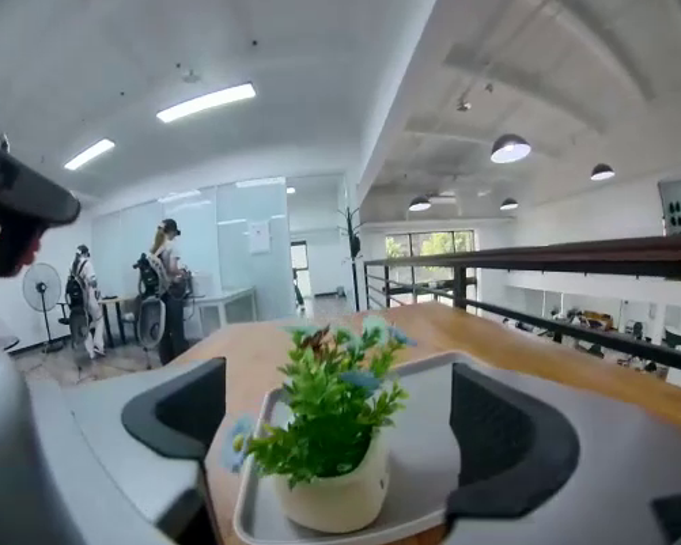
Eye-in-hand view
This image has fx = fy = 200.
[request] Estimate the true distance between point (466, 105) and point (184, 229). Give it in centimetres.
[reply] 458 cm
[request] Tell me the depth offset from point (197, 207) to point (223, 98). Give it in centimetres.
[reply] -127 cm
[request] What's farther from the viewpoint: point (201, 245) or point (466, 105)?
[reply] point (201, 245)
